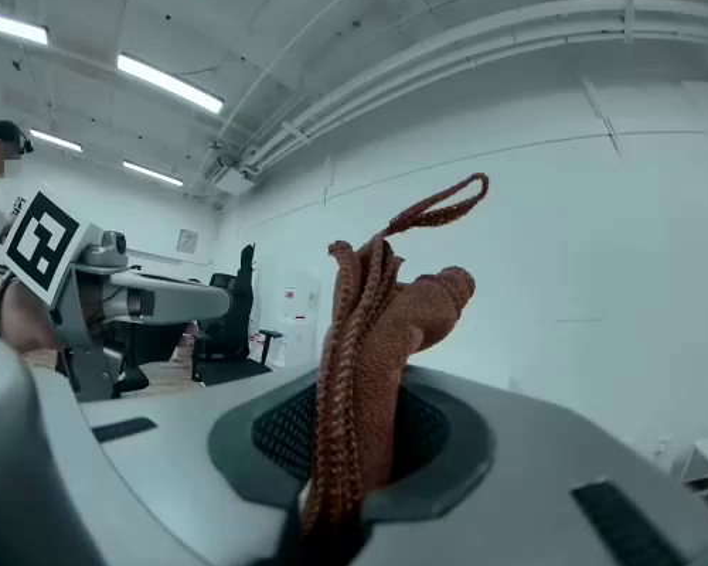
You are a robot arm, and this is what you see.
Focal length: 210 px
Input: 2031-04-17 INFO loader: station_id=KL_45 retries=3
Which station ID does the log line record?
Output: KL_45
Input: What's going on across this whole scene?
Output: A wide-angle view shows a reddish-brown cloth with a loop sticking up in front of a grey and dark device. To the left are a robot arm, a black-and-white square marker, part of a person and a black office chair. Behind them are plain white walls and a high ceiling with long lights and pipes.
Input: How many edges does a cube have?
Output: 12 edges
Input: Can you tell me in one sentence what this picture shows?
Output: A bunched-up reddish-brown cloth with a hanging loop is held up close to the camera in a bright, white-walled room.
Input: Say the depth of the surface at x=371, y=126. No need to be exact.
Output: 7 feet.
